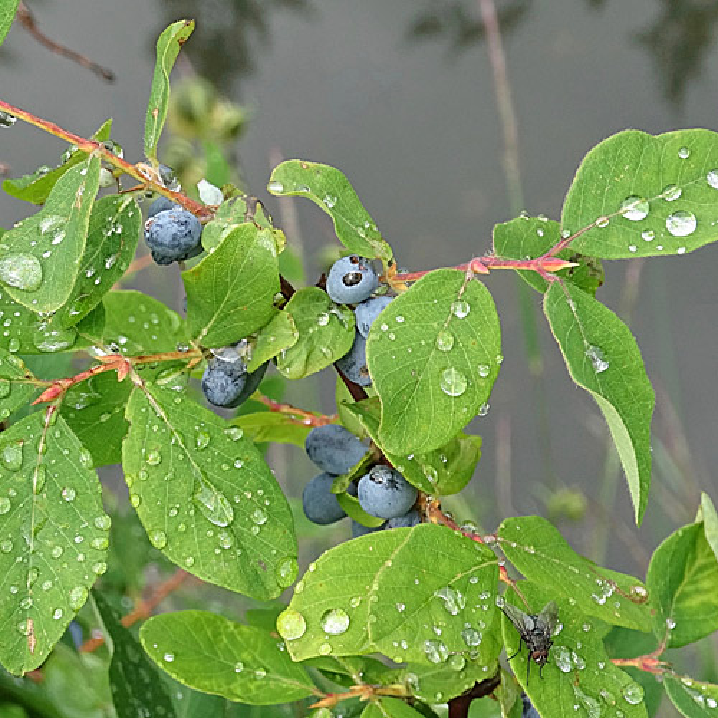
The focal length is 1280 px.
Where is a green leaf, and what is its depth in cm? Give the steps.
Pixel: (608, 378)
Edges: (570, 286), (642, 519)
Apparent span = sqrt((642 - 570)**2 + (519 - 286)**2) = 244 px
Real span ~ 3.0 cm
Depth = focal length * real span / apparent span = 1280 * 3.0 / 244 = 15.7 cm
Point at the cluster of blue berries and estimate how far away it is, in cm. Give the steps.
Pixel: (368, 308)
Edges: (353, 254), (359, 385)
Apparent span = sqrt((359 - 353)**2 + (385 - 254)**2) = 131 px
Real span ~ 1.6 cm
Depth = focal length * real span / apparent span = 1280 * 1.6 / 131 = 15.6 cm
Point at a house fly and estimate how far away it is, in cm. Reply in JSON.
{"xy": [533, 632], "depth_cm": 15.2}
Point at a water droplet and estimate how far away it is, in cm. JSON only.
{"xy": [214, 506], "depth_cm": 15.1}
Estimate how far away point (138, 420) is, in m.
0.155
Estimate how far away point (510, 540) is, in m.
0.163
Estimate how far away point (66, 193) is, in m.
0.156
